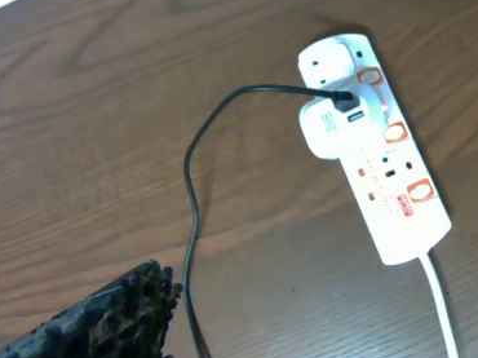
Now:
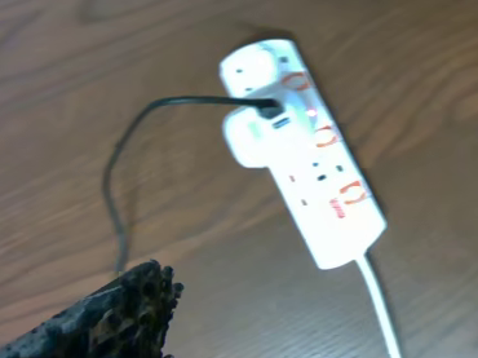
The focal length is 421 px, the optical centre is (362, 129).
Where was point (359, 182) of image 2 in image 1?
[427, 181]
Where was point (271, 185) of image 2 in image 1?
[341, 177]
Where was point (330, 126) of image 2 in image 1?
[401, 122]
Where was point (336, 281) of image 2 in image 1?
[399, 276]
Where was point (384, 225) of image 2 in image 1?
[450, 226]
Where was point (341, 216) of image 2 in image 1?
[407, 213]
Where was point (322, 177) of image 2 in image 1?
[390, 173]
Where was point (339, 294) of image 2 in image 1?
[400, 289]
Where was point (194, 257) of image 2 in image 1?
[262, 240]
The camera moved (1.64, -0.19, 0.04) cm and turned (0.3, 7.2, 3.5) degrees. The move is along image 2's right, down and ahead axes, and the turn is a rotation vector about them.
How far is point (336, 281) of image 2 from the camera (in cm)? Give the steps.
Match in image 1: (399, 276)
Lens distortion: small
Corrected for the turn = (399, 276) rotated by (-0.3, -7.2, -3.5) degrees = (355, 277)
Parallax in x = 355 - 336 = 19 px
Pixels from centre = 355 - 362 = -7 px
Depth = (focal length * move right - pixels from centre * move ahead) / parallax = (421 * 1.64 - (-7) * 0.04) / 19 = (690.44 - (-0.28)) / 19 = 690.72 / 19 = 36.4 cm
